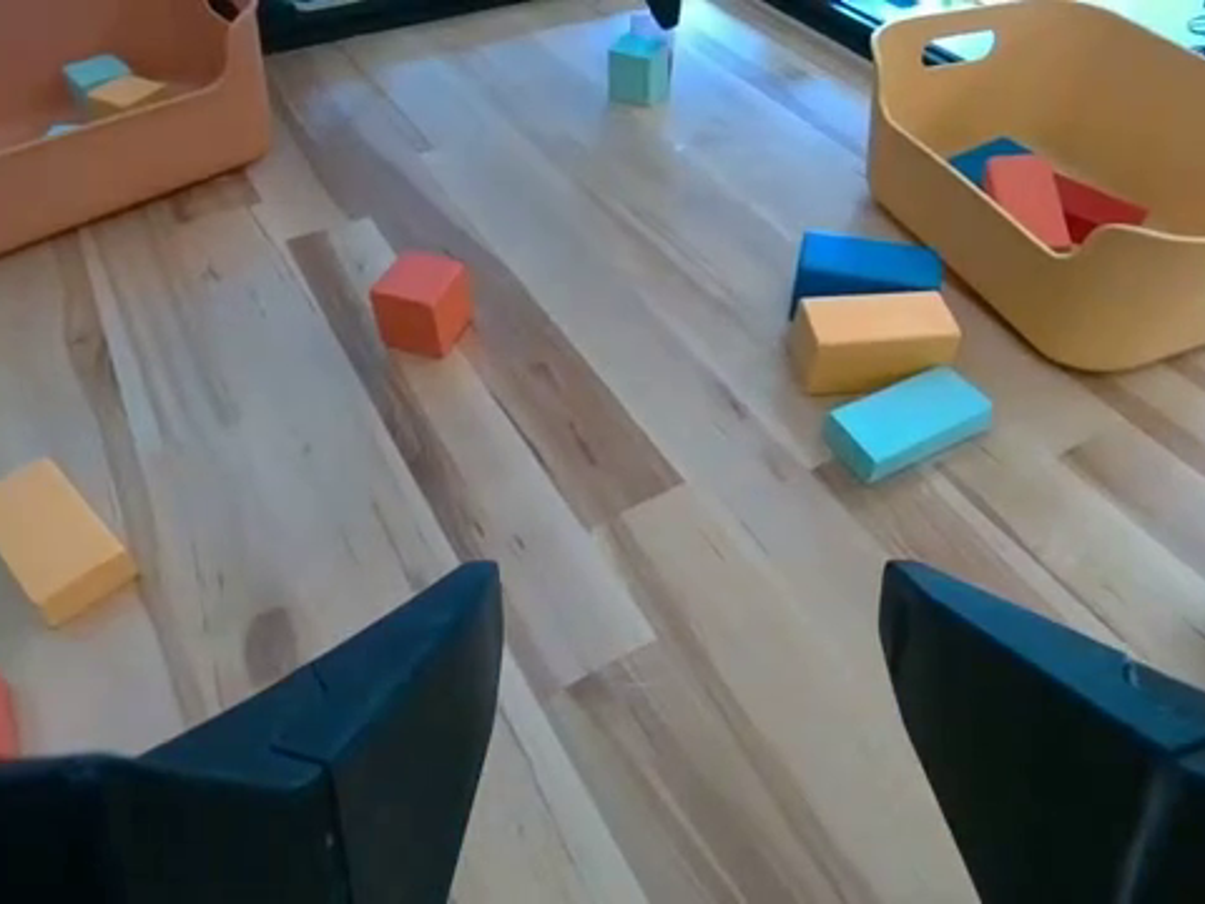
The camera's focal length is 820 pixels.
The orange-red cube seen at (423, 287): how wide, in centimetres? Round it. roughly 4 centimetres
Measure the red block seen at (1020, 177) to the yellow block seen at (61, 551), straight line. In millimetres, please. Around 438 millimetres.
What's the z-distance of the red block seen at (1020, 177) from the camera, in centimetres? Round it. The depth is 40 centimetres.
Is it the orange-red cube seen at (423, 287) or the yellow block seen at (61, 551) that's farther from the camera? The orange-red cube, by depth.
